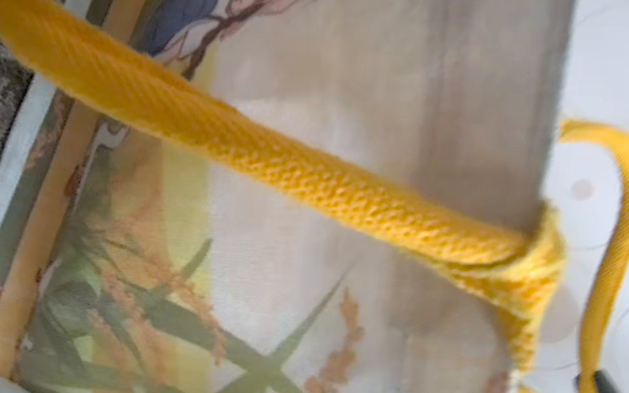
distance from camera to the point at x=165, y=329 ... 7 in
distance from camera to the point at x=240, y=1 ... 7 in
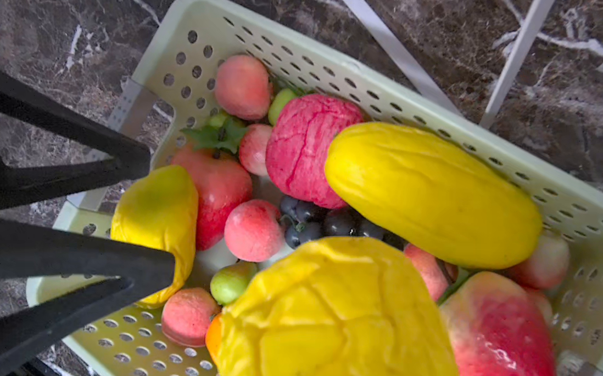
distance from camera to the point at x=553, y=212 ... 7 in
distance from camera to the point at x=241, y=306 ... 4 in
